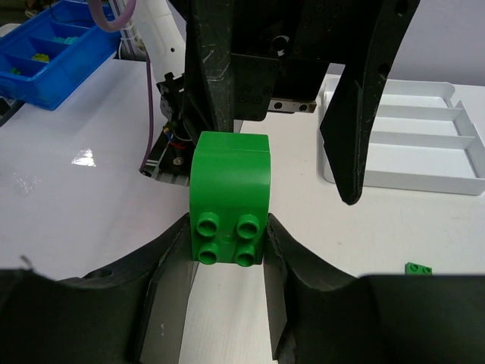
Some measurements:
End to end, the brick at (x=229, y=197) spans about 2.3 inches.
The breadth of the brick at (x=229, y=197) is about 1.2 inches.
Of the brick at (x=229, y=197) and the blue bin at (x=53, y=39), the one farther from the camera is the blue bin.
